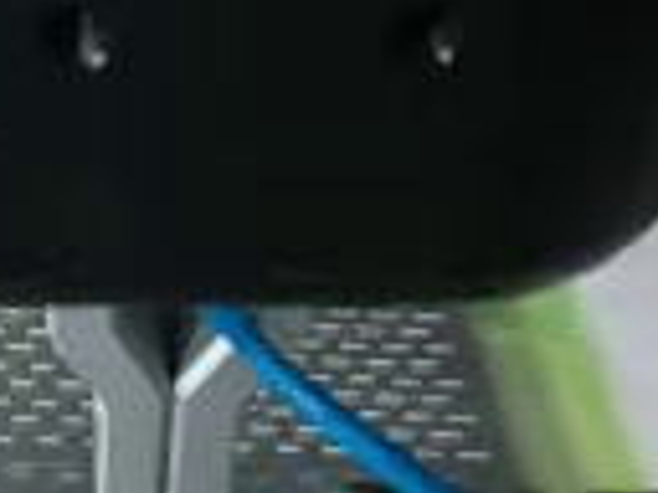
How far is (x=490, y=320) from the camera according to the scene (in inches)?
28.77

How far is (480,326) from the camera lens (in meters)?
0.727

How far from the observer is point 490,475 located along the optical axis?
25.97 inches

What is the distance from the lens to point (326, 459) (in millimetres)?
641

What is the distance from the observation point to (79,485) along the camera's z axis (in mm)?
594

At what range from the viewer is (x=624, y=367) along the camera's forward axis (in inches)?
28.79

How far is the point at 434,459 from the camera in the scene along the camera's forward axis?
0.657 meters
